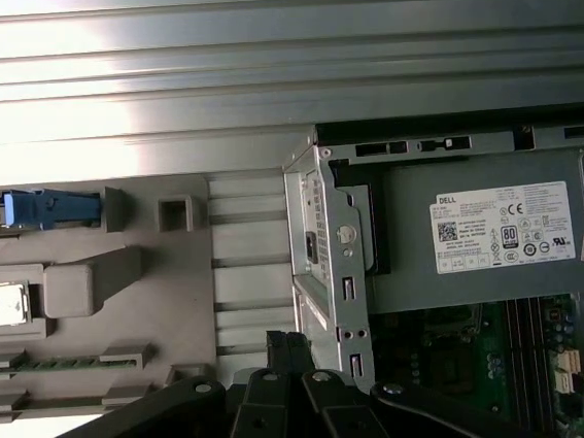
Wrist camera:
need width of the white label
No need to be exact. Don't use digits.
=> forty-two millimetres
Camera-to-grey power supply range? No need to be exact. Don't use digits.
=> two hundred eighteen millimetres
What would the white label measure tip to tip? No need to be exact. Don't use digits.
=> seventy-seven millimetres
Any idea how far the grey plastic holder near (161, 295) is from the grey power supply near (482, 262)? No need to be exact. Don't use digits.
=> two hundred fifty-eight millimetres
